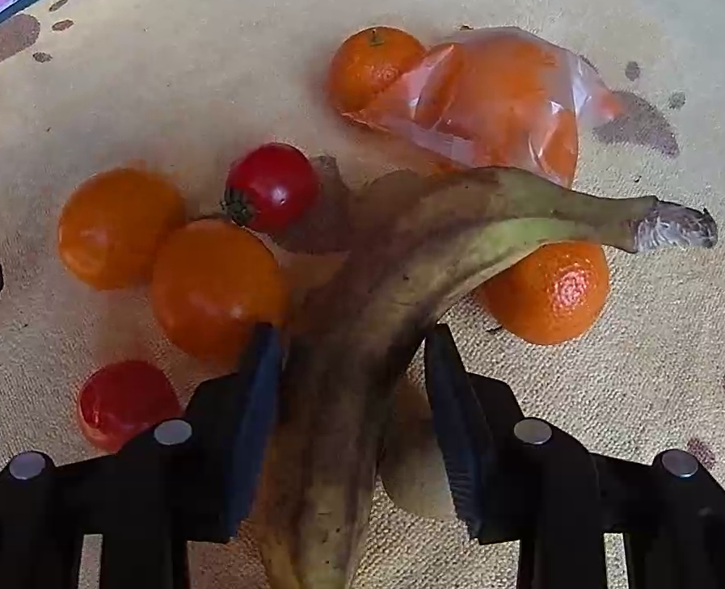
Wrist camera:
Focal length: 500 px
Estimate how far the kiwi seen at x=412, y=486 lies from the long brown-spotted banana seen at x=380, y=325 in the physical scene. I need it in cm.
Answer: About 4.2 centimeters.
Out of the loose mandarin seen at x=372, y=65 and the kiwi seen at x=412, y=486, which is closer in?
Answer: The kiwi.
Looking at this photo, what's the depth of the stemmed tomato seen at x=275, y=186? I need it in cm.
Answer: About 14.9 centimeters.
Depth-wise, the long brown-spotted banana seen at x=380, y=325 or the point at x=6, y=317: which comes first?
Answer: The long brown-spotted banana seen at x=380, y=325.
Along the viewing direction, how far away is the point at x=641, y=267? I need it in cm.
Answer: About 15.7 centimeters.
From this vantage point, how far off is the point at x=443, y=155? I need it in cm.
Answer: About 14.4 centimeters.
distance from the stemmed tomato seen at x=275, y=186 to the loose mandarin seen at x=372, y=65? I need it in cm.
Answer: About 5.6 centimeters.
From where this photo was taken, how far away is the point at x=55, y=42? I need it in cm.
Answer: About 22.0 centimeters.
